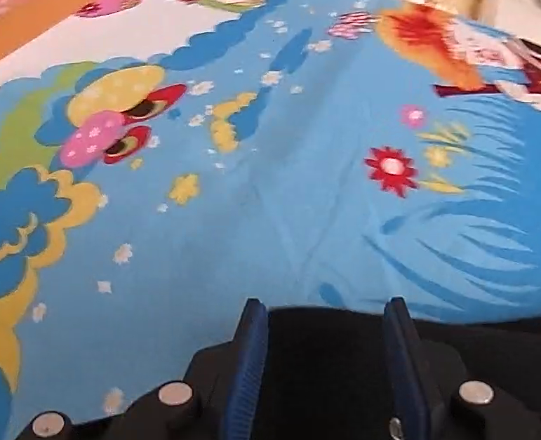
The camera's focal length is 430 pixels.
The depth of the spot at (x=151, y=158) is twenty-seven centimetres.
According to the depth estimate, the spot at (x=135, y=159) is twenty-seven centimetres from the camera.
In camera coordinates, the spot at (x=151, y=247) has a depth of twenty-three centimetres.
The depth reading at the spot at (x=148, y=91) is thirty-two centimetres.
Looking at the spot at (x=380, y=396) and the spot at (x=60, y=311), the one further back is the spot at (x=60, y=311).
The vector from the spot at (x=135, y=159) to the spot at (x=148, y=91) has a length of eight centimetres.
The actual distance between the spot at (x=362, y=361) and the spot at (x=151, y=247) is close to thirteen centimetres.
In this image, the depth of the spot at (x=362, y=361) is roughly fourteen centimetres.
